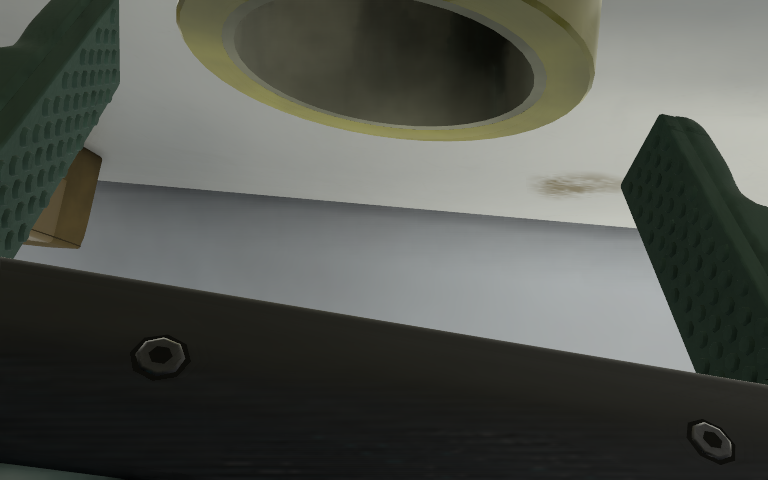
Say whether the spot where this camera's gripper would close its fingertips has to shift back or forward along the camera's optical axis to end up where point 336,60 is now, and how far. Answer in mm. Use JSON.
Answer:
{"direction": "forward", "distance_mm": 69}

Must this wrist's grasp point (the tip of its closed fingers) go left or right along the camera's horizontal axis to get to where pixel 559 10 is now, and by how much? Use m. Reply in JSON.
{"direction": "right", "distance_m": 0.034}

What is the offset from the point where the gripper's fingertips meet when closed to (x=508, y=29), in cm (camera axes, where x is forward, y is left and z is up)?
(0.2, -2.5, 1.5)

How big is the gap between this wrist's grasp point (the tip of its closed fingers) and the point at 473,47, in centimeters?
7.6

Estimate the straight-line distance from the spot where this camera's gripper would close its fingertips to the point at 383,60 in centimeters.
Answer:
7.8

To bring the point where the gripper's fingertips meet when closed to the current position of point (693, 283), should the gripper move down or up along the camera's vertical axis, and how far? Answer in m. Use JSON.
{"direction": "down", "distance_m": 0.037}

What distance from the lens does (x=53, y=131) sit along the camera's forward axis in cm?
11.2

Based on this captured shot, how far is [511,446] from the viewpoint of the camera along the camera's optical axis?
6.1 cm

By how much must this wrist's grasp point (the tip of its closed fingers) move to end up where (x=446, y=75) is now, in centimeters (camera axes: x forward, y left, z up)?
(6.8, -1.7, 2.1)

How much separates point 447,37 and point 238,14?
3.14 inches

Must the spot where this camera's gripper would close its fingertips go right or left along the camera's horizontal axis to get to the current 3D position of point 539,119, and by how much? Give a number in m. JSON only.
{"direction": "right", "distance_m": 0.041}

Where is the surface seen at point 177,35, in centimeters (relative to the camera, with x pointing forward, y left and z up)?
(28.9, 8.3, 8.3)

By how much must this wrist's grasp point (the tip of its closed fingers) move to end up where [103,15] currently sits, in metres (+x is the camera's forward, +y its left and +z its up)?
(-0.021, 0.052, 0.011)

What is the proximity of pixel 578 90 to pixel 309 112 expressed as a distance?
8.3 centimetres

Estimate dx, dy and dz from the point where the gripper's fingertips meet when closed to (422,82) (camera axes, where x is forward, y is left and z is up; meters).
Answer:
(0.071, -0.010, 0.019)

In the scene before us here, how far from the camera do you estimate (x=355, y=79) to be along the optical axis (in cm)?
22.1

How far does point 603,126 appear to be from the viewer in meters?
0.318

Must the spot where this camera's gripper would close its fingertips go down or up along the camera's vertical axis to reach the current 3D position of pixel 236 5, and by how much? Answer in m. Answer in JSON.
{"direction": "up", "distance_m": 0.022}

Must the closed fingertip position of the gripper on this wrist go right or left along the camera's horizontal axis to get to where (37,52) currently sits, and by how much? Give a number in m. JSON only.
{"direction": "left", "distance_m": 0.056}

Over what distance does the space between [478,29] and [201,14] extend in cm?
8.8
